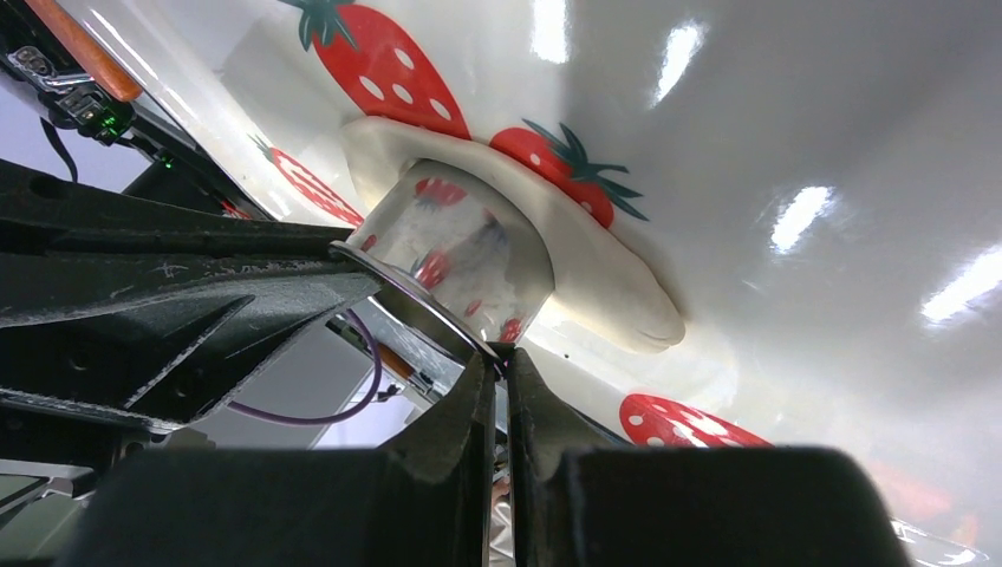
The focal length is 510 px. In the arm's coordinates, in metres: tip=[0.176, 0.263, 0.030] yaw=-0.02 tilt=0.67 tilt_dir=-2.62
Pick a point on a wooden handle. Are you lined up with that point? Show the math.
Wooden handle: at (78, 41)
Spot straight below the gripper: (553, 280)
Error right in the image ≈ -0.228 m
Error up in the image ≈ -0.016 m, after correcting for the viewing angle (in raw pixels, the point is above the landing spot)
Image right, in the arm's axes = (cos(yaw), sin(yaw)) = (cos(-0.02), sin(-0.02)) = (1.000, -0.020)
Image up, in the arm's axes = (-sin(yaw), cos(yaw)) = (0.020, 1.000)
Move = error right × image right + error up × image up = -0.228 × (1.000, -0.020) + (-0.016) × (0.020, 1.000) = (-0.228, -0.011) m
Goal = tip + move = (0.176, 0.263) + (-0.228, -0.011) = (-0.052, 0.252) m
Length of the move = √((-0.228)² + (-0.011)²) = 0.228 m
Lined up (within 0.02 m)? 0.228 ≥ 0.02, so no
